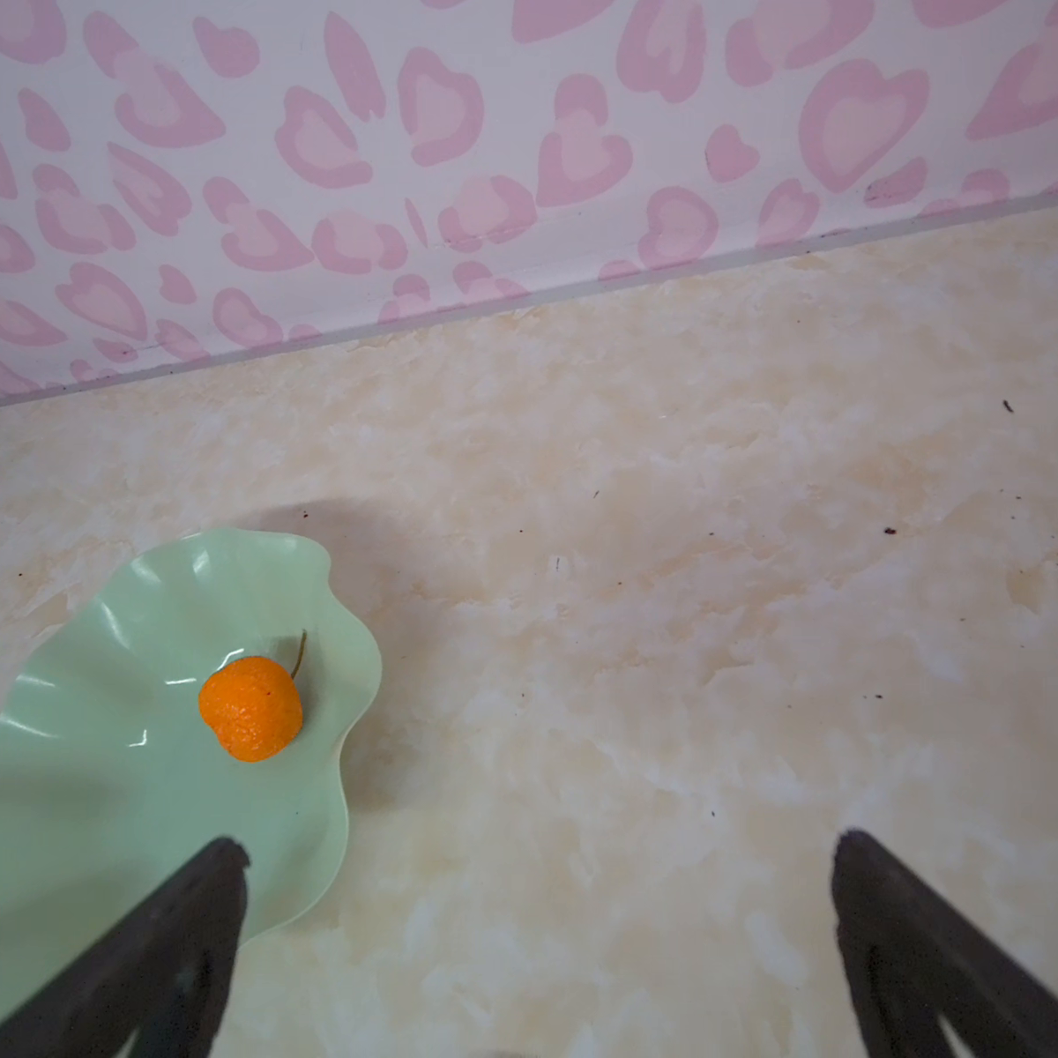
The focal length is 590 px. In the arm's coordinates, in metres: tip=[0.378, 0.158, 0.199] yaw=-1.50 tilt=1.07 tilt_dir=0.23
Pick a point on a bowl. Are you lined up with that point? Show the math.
Bowl: at (107, 784)
Where the gripper would land if it went straight down: (654, 914)
Offset right in the image ≈ -0.289 m
Offset up in the image ≈ 0.063 m
Image right, in the arm's axes = (cos(yaw), sin(yaw)) = (cos(-1.50), sin(-1.50)) = (0.071, -0.997)
Image up, in the arm's axes = (-sin(yaw), cos(yaw)) = (0.997, 0.071)
Move = offset right × image right + offset up × image up = -0.289 × (0.071, -0.997) + 0.063 × (0.997, 0.071) = (0.042, 0.293) m
Target = tip + move = (0.378, 0.158) + (0.042, 0.293) = (0.420, 0.451) m
Distance to move = √(0.042² + 0.293²) = 0.296 m
Lined up (within 0.02 m)? 0.296 ≥ 0.02, so no
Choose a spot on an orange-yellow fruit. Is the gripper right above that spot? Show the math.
Orange-yellow fruit: at (248, 699)
Where the gripper would land if it went straight down: (654, 914)
Offset right in the image ≈ -0.183 m
Offset up in the image ≈ 0.087 m
Image right, in the arm's axes = (cos(yaw), sin(yaw)) = (cos(-1.50), sin(-1.50)) = (0.071, -0.997)
Image up, in the arm's axes = (-sin(yaw), cos(yaw)) = (0.997, 0.071)
Move = offset right × image right + offset up × image up = -0.183 × (0.071, -0.997) + 0.087 × (0.997, 0.071) = (0.074, 0.189) m
Target = tip + move = (0.378, 0.158) + (0.074, 0.189) = (0.452, 0.347) m
Distance to move = √(0.074² + 0.189²) = 0.203 m
Lined up (within 0.02 m)? 0.203 ≥ 0.02, so no
